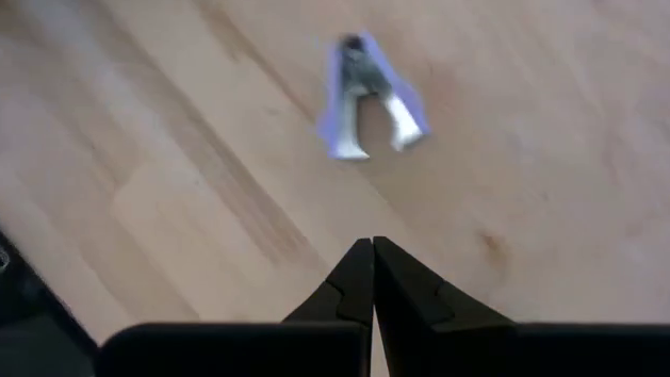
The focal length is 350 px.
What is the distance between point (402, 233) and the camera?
0.173 meters

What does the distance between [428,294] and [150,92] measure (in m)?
0.192

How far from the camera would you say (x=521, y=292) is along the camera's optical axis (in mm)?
164

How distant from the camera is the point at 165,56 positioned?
0.188 meters

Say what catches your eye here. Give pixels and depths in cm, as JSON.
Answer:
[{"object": "remover", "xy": [363, 72], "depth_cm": 15.1}]

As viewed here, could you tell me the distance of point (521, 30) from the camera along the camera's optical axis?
14.3 cm

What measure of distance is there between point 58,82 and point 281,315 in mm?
196

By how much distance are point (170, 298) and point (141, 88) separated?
130 mm

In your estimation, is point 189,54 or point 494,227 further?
point 189,54

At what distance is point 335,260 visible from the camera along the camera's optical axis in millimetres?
186

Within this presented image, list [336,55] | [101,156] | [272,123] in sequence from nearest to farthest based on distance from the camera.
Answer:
[336,55], [272,123], [101,156]

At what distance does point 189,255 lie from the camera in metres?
0.211

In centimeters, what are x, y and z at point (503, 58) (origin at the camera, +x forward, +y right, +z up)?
(14.7, 7.2, 5.6)

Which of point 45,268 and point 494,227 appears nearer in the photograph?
point 494,227

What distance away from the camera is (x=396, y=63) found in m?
0.158

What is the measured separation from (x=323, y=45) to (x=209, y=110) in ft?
0.234

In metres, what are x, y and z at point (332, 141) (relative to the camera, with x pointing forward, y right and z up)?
(0.152, -0.001, 0.021)

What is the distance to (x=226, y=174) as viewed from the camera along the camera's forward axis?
7.58 inches
